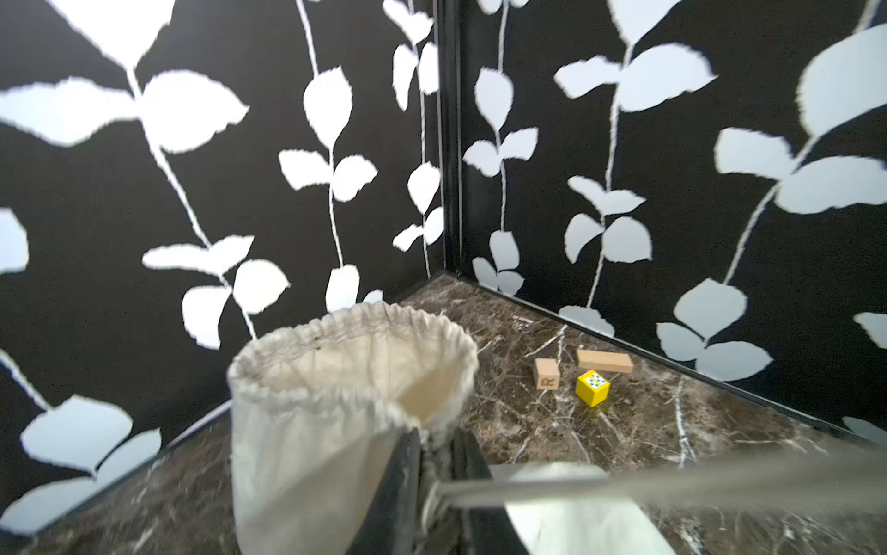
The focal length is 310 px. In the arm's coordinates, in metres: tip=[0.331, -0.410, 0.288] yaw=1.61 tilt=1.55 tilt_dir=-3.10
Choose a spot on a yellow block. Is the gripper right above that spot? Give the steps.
Yellow block: at (592, 388)
Spot straight below the gripper: (436, 445)
Error right in the image ≈ 0.195 m
Error up in the image ≈ 0.239 m
Image right, in the arm's axes = (cos(yaw), sin(yaw)) = (cos(1.61), sin(1.61)) = (-0.039, 0.999)
Image up, in the arm's axes = (-sin(yaw), cos(yaw)) = (-0.999, -0.039)
Move = error right × image right + error up × image up = 0.195 × (-0.039, 0.999) + 0.239 × (-0.999, -0.039) = (-0.246, 0.185) m
New position = tip + move = (0.331, -0.410) + (-0.246, 0.185) = (0.085, -0.225) m
Length of the move = √((-0.246)² + 0.185²) = 0.308 m
Lined up (within 0.02 m)? 0.308 ≥ 0.02, so no
